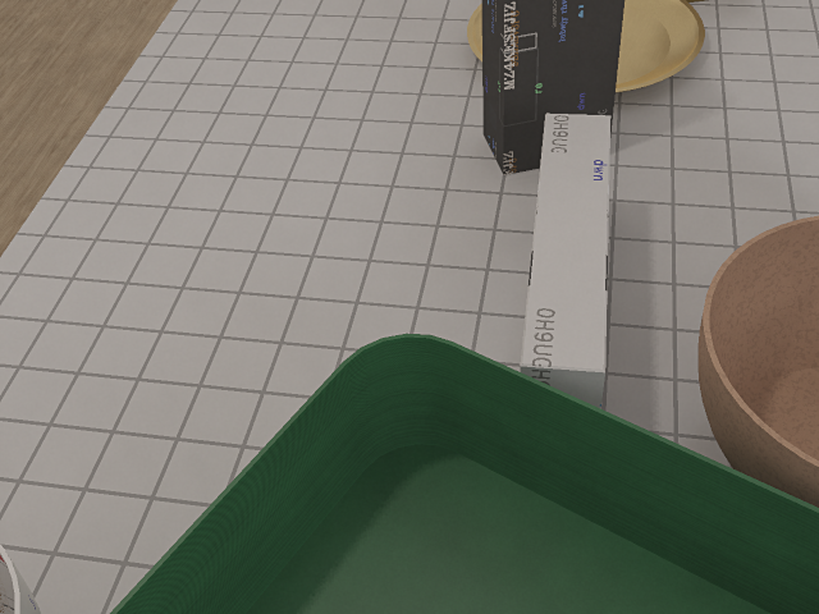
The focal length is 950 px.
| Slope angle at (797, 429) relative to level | 0° |
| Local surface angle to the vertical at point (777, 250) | 3° |
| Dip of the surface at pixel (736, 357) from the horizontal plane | 60° |
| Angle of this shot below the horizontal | 46° |
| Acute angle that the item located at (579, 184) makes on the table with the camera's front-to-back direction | 13° |
